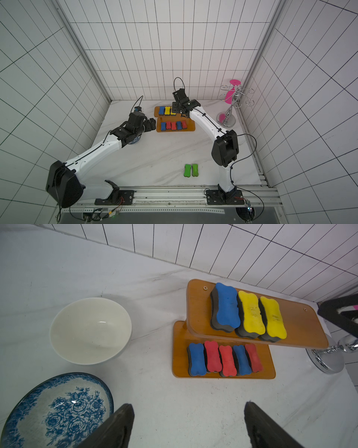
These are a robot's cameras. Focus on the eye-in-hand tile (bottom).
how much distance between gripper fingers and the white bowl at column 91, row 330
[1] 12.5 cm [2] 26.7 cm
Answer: [2] 26.7 cm
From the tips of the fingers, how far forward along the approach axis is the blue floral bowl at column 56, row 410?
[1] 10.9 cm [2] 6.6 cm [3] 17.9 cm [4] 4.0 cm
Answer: [2] 6.6 cm
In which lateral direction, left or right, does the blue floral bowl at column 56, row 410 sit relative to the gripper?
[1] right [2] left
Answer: [2] left
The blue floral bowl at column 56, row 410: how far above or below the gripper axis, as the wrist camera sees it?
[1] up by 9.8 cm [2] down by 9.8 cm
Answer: [2] down by 9.8 cm
